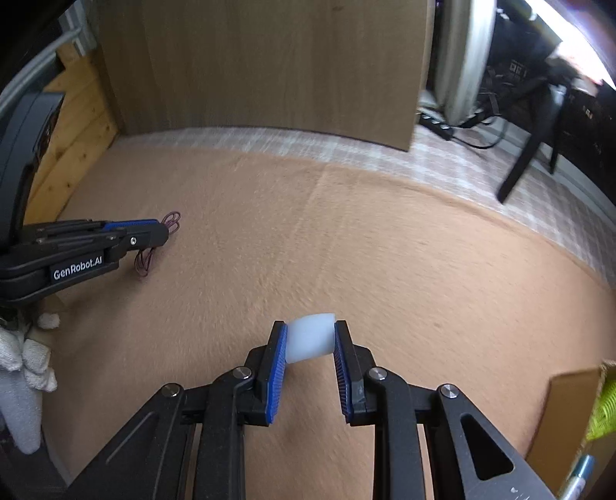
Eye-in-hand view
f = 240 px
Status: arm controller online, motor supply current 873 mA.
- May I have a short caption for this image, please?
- Gripper holding a small white object
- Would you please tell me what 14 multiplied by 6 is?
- It is 84.
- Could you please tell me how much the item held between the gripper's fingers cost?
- Sorry, the photo can't show that.
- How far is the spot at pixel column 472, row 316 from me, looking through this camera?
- 13.3 centimetres
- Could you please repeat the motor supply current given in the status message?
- The motor supply current is 873 mA.
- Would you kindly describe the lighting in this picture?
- The work surface is softly and fairly evenly lit, with a bright glare in the top right corner.
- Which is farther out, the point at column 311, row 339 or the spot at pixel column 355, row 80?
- the spot at pixel column 355, row 80
